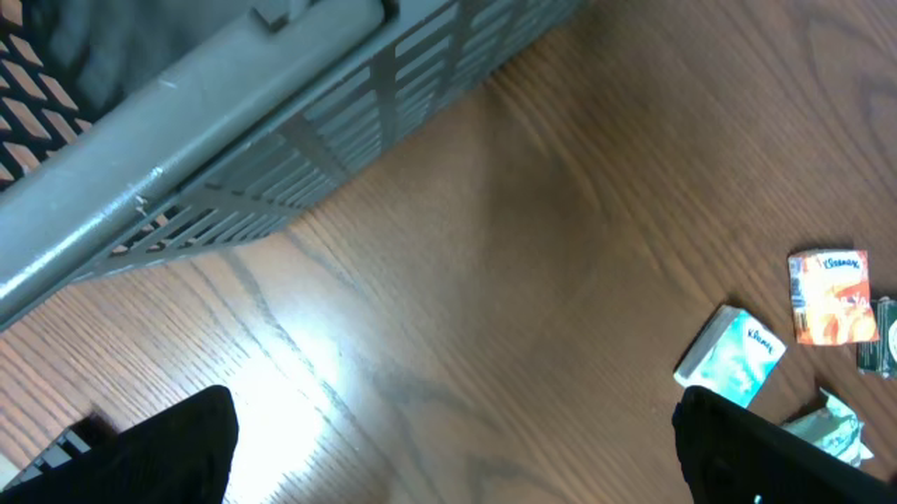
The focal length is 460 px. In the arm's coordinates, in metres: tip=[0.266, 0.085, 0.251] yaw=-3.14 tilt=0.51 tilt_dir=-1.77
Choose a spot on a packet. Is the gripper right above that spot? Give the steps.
Packet: pixel (830, 427)
Spot straight below the gripper: (413, 310)
Offset right in the image ≈ 0.329 m
Offset up in the image ≈ -0.091 m
Image right, in the arm's axes = (cos(yaw), sin(yaw)) = (cos(-3.14), sin(-3.14)) = (-1.000, -0.002)
Image up, in the arm's axes = (-sin(yaw), cos(yaw)) = (0.002, -1.000)
Move = offset right · image right + offset up · image up = 0.329 · (-1.000, -0.002) + (-0.091) · (0.002, -1.000) = (-0.329, 0.090) m
Target = tip + move = (0.266, 0.085) + (-0.329, 0.090) = (-0.063, 0.175) m
Length of the move = √((-0.329)² + 0.090²) = 0.341 m
Lined up (within 0.02 m)? 0.341 ≥ 0.02, so no
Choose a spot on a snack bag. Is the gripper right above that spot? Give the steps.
Snack bag: pixel (830, 272)
Spot straight below the gripper: (413, 310)
Offset right in the image ≈ 0.325 m
Offset up in the image ≈ 0.032 m
Image right, in the arm's axes = (cos(yaw), sin(yaw)) = (cos(-3.14), sin(-3.14)) = (-1.000, -0.002)
Image up, in the arm's axes = (-sin(yaw), cos(yaw)) = (0.002, -1.000)
Move = offset right · image right + offset up · image up = 0.325 · (-1.000, -0.002) + 0.032 · (0.002, -1.000) = (-0.325, -0.033) m
Target = tip + move = (0.266, 0.085) + (-0.325, -0.033) = (-0.059, 0.052) m
Length of the move = √((-0.325)² + (-0.033)²) = 0.327 m
Lined up (within 0.02 m)? 0.327 ≥ 0.02, so no
